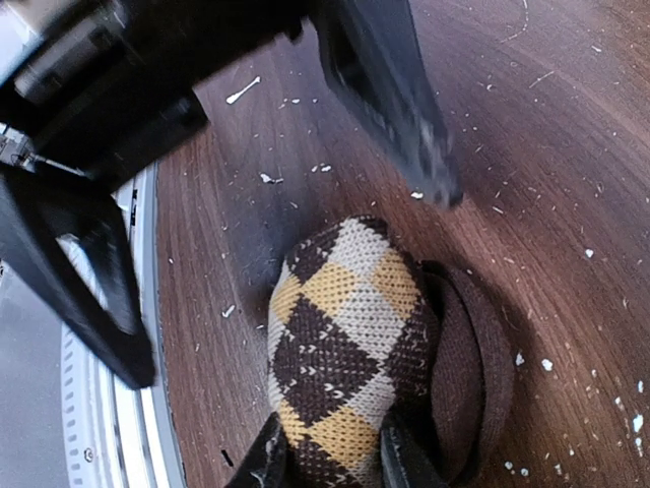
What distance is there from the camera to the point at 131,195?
260 mm

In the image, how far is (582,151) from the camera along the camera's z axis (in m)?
0.111

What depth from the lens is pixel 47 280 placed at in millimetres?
67

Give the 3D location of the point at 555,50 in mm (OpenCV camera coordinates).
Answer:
(117, -99, 134)

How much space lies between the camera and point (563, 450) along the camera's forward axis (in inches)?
3.04

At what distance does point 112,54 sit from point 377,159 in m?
0.118

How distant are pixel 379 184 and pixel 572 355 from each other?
0.340ft

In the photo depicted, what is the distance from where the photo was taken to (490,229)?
0.119 m

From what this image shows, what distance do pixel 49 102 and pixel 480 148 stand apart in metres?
0.159

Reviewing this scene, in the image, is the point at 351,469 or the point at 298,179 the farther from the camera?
the point at 298,179

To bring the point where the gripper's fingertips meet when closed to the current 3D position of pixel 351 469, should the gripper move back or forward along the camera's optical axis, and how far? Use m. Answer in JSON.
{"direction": "back", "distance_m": 0.024}

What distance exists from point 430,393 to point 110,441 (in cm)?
20.0

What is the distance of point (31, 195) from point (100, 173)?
36mm

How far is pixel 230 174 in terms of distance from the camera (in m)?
0.202

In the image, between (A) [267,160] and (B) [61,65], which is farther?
(A) [267,160]

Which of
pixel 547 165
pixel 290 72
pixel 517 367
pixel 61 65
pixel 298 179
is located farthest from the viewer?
pixel 290 72

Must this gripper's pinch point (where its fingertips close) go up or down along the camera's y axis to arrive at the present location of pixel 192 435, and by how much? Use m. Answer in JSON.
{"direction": "down", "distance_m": 0.039}

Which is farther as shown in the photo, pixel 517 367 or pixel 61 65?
pixel 517 367

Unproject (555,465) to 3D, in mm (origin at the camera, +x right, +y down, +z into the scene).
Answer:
(71, 70, 76)

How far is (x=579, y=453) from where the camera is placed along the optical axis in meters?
0.074

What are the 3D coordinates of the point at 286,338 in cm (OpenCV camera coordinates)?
(-1.1, 2.5, 8.7)

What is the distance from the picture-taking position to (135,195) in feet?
0.856

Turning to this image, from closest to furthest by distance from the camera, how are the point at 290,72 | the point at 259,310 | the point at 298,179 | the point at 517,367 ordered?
the point at 517,367, the point at 259,310, the point at 298,179, the point at 290,72

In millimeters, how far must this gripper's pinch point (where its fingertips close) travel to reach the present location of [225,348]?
78

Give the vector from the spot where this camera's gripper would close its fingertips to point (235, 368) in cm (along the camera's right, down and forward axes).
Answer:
(-4.4, 0.2, 5.2)

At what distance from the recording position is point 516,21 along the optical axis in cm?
15.2

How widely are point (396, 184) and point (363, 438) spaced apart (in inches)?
4.11
